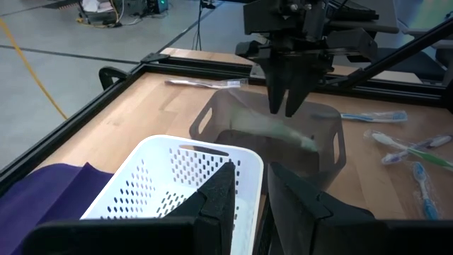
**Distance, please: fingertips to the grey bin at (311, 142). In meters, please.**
0.300 m

